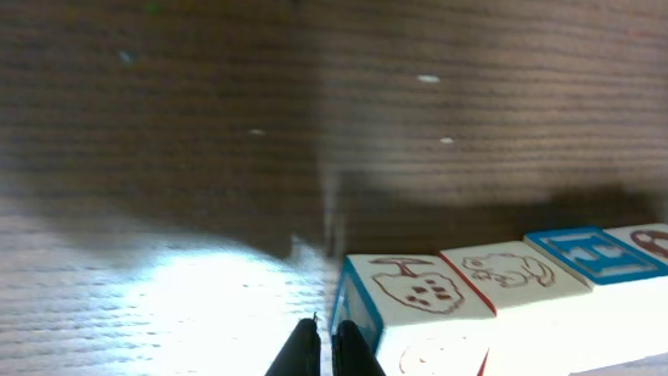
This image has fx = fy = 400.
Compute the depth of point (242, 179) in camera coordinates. 0.096 m
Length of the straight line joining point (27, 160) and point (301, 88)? 0.061 m
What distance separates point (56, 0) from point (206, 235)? 0.057 m
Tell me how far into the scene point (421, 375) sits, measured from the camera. 0.098 m
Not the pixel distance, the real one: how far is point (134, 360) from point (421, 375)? 0.078 m
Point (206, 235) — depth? 0.099 m
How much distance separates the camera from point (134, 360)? 0.106 m
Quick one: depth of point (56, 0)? 0.074 m
